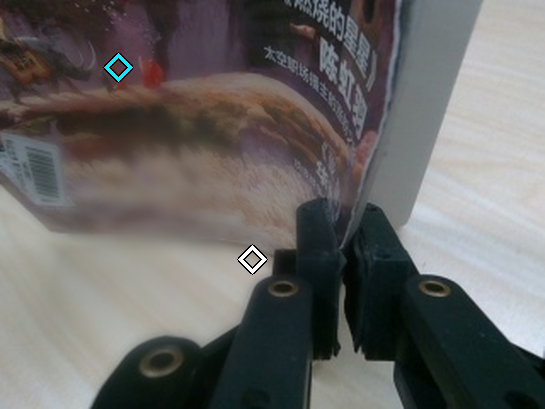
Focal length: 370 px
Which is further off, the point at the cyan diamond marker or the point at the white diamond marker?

The point at the white diamond marker is further away.

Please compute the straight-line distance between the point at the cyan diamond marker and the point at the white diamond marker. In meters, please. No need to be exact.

approx 0.11 m

